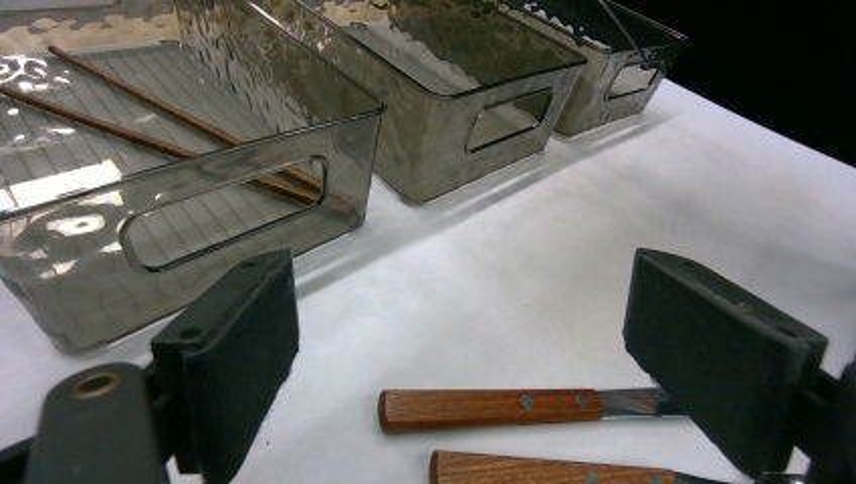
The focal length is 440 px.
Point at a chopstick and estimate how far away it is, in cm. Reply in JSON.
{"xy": [118, 128], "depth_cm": 26.0}
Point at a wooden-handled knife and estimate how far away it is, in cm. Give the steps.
Pixel: (414, 410)
Endpoints: (530, 391), (531, 423)
Apparent size = √((531 - 530)² + (423 - 391)²) = 32 px
Physical size ≈ 1.3 cm
Depth = focal length × physical size / apparent size = 440 × 1.3 / 32 = 17.9 cm
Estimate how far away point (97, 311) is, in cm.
16.2
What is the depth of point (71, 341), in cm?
16.3
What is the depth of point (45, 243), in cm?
13.3
